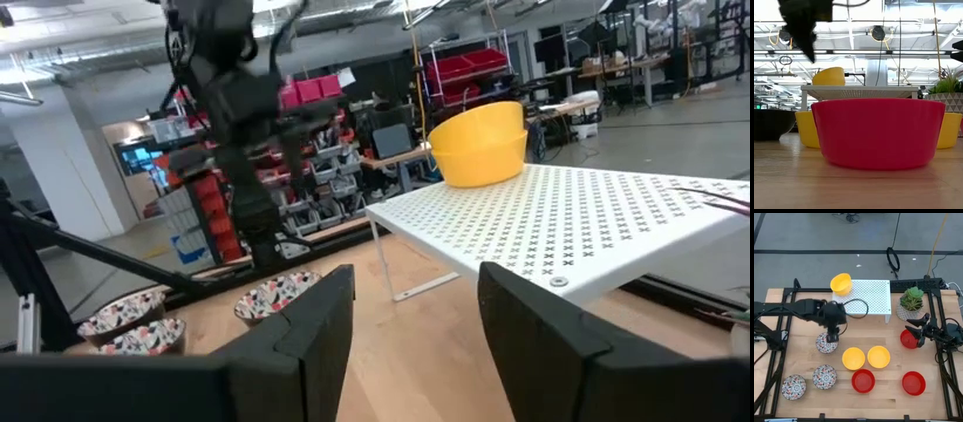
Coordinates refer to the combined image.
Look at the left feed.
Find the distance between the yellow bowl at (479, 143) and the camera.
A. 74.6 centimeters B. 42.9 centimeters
B

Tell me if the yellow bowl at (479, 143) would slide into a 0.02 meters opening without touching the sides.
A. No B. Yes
A

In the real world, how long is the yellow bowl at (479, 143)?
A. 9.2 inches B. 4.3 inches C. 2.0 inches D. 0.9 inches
B

